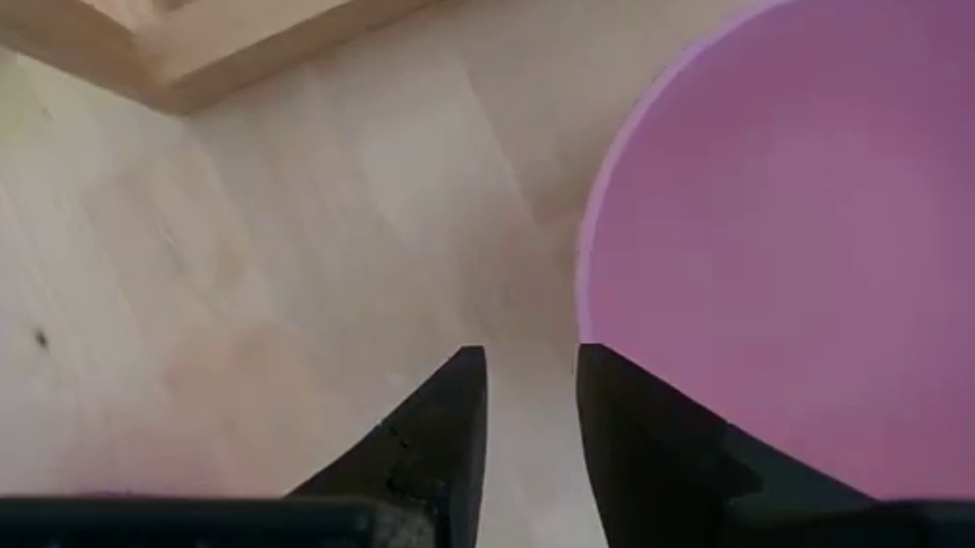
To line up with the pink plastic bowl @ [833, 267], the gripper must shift right.
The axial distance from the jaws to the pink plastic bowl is 9 centimeters.
